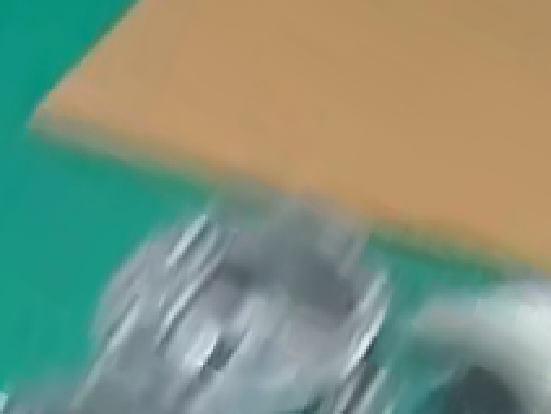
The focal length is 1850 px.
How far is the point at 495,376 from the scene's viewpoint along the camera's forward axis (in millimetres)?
645

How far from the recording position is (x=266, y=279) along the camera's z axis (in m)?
0.777

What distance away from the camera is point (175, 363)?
0.741m

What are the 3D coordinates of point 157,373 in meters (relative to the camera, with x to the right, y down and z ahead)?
(-0.046, 0.065, 0.736)

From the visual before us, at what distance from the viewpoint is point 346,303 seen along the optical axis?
2.449ft

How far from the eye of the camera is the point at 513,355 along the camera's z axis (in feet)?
2.085

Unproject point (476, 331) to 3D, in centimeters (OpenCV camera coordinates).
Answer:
(7.1, 4.4, 64.8)

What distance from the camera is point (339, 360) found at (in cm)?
68.6

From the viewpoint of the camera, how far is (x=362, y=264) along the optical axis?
742mm

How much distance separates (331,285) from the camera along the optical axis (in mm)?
749

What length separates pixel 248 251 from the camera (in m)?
0.774
